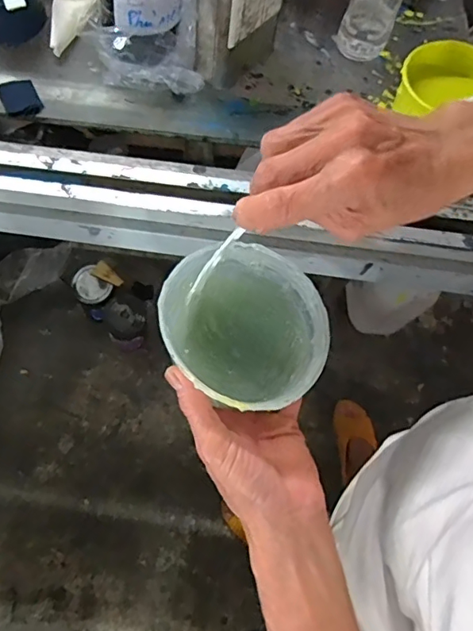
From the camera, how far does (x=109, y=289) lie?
1.15 meters

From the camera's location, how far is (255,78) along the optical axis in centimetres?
59.1

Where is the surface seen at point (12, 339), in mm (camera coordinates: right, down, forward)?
(-571, 54, 1178)

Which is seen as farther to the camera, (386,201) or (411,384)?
(411,384)

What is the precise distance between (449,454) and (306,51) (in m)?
0.51

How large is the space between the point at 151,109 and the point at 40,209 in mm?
186

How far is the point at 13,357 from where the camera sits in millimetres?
1173

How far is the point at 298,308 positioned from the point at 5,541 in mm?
1017

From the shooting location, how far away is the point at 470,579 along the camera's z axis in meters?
0.23

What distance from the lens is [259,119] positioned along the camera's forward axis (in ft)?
1.87

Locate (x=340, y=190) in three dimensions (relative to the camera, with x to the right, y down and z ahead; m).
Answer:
(0.049, -0.064, 0.247)

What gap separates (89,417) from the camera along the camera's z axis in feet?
3.86

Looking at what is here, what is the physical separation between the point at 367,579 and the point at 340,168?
305 millimetres

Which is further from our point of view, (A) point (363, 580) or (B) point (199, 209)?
(B) point (199, 209)

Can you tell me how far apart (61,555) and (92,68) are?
3.235 feet

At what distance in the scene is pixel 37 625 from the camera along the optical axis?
1.02m

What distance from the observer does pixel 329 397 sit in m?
1.24

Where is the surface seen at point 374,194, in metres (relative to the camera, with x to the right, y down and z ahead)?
(0.067, -0.063, 0.256)

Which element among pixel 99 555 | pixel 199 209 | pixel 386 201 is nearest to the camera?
pixel 386 201

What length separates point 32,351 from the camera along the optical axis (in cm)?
118.8

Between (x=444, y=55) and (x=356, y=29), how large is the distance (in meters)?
0.11

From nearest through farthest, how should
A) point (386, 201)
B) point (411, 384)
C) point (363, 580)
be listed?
point (386, 201)
point (363, 580)
point (411, 384)
